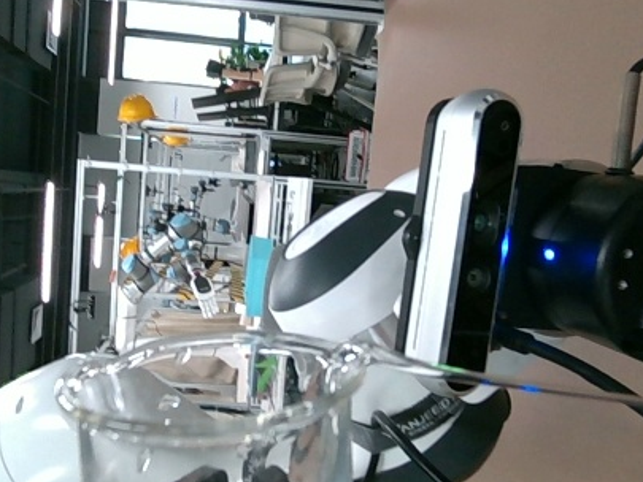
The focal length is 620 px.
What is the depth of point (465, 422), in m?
0.334
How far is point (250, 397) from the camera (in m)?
0.138
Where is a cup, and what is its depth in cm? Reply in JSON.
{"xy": [216, 474], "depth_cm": 9.3}
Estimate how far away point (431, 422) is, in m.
0.330
